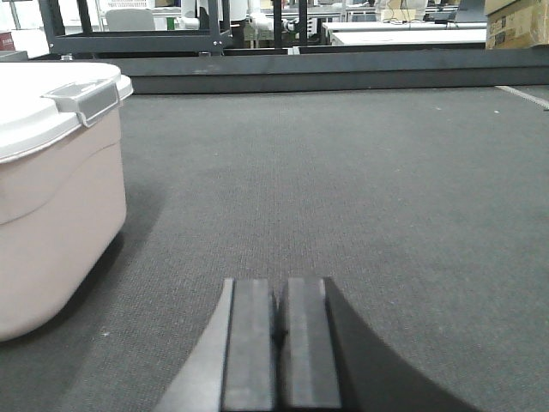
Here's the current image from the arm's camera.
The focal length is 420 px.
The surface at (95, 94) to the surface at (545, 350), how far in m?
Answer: roughly 0.348 meters
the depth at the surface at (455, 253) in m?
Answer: Maybe 0.377 meters.
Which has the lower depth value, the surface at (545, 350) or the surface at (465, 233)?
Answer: The surface at (545, 350) is the nearer one.
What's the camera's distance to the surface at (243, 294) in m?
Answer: 0.102 meters or so.
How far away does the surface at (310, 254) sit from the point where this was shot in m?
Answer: The surface at (310, 254) sits about 0.384 meters away.
